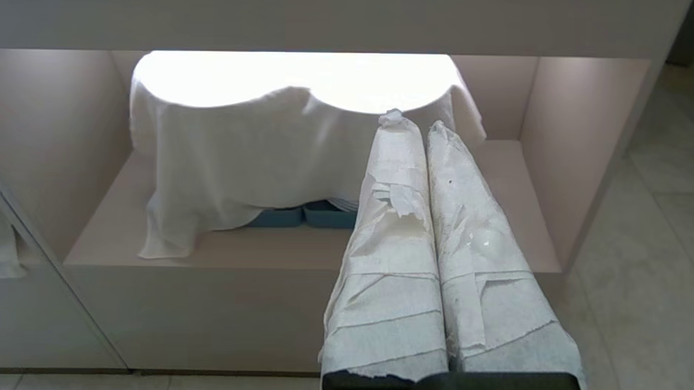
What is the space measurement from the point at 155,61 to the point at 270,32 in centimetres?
35.4

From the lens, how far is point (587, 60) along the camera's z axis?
0.65 meters

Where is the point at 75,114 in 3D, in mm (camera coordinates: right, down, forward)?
(-450, -136, 831)

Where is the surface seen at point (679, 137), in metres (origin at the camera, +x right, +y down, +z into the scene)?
(1.149, -0.198, 1.570)

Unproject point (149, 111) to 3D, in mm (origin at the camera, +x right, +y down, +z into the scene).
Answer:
(-305, -131, 767)

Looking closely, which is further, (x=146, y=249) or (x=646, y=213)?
(x=646, y=213)

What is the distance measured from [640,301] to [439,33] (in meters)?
1.05

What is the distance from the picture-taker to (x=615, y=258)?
4.155 ft

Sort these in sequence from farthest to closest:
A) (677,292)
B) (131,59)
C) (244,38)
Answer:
(677,292) > (131,59) > (244,38)

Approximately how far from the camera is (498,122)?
1.00 meters

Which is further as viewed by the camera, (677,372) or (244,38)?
(677,372)

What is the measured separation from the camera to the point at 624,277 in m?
1.23

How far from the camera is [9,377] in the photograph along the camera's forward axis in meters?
1.11

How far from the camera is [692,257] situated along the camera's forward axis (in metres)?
1.26

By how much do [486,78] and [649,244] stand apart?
2.537ft

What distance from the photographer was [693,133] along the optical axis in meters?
1.58

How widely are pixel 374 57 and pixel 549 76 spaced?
1.057 feet

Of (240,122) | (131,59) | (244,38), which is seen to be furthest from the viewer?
(131,59)

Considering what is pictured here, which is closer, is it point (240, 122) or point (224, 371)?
point (240, 122)

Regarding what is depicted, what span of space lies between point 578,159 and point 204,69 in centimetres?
58.5

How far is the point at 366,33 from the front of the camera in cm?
49.1

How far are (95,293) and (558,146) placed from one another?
2.718 ft

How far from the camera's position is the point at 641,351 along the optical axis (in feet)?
3.61
